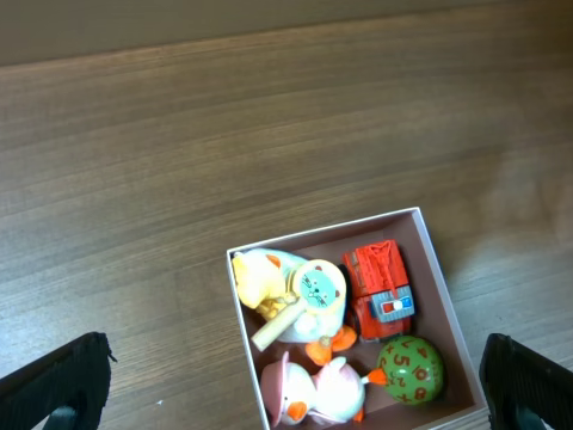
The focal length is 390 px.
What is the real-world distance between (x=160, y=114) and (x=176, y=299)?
0.216m

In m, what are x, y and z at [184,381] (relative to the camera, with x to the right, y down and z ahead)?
(-0.101, 0.165, 0.385)

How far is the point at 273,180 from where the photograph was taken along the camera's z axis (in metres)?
0.458

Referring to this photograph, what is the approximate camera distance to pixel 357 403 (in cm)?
36.1

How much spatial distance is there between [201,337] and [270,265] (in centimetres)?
13.1

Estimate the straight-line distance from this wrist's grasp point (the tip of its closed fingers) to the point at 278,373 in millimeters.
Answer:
276

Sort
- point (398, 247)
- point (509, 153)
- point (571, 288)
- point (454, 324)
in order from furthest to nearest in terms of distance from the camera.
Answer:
point (509, 153) > point (571, 288) > point (398, 247) > point (454, 324)

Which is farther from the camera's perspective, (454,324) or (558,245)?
(558,245)

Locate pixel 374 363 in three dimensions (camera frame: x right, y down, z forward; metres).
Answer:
(0.095, 0.160, 0.413)

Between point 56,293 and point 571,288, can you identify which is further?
point 571,288

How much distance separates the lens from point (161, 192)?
43.5 centimetres

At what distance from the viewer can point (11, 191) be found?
0.413 meters

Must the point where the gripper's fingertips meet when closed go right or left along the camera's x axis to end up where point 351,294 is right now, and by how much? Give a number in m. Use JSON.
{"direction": "right", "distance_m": 0.066}

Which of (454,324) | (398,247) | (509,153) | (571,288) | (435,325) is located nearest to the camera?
(454,324)

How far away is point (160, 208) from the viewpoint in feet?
1.411

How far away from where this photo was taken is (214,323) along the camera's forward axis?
40.5 cm

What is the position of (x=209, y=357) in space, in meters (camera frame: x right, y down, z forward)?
(-0.078, 0.145, 0.395)

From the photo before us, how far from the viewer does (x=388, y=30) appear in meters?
0.545

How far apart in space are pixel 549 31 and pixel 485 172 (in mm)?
292

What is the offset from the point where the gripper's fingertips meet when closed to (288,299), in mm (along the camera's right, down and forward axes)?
(0, 39, 240)

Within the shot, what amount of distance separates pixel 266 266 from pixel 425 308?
18.1 centimetres

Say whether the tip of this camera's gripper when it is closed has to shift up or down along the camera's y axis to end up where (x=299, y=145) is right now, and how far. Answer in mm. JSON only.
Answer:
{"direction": "up", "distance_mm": 119}

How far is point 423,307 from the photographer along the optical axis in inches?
15.71

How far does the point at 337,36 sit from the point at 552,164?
34.7cm

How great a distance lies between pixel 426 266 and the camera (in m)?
0.375

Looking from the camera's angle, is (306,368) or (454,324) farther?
(306,368)

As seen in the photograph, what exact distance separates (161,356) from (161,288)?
67mm
